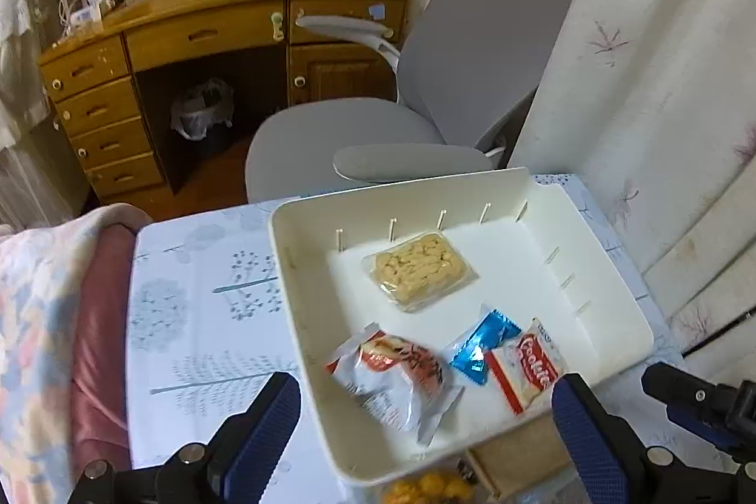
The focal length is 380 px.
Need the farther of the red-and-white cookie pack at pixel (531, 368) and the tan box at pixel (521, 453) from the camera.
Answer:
The red-and-white cookie pack.
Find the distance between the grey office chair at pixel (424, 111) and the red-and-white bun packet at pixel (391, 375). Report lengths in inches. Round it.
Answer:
Approx. 29 inches.
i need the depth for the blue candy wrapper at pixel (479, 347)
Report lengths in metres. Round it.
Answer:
Approx. 0.35 metres.
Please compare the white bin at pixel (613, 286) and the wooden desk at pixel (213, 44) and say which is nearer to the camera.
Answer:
The white bin.
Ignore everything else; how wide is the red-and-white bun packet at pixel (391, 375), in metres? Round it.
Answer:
Approx. 0.07 metres.
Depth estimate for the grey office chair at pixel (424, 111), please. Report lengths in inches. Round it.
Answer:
Approx. 33 inches.
